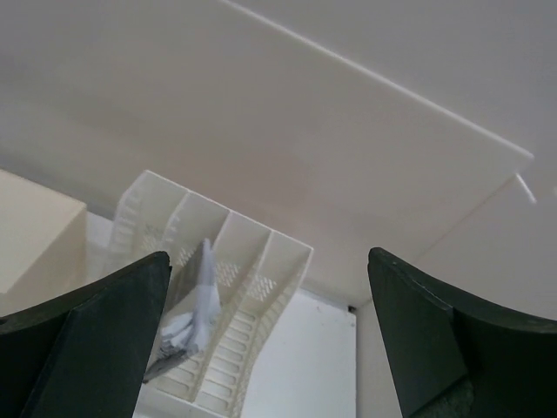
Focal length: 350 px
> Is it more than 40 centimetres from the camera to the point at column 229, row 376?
yes
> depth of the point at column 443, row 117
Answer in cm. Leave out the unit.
53.7
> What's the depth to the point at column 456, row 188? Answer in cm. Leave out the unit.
61.8
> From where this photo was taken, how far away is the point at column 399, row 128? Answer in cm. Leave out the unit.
56.2
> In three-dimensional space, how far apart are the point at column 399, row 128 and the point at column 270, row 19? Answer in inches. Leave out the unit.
10.3
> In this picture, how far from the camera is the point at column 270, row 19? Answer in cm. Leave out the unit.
49.0
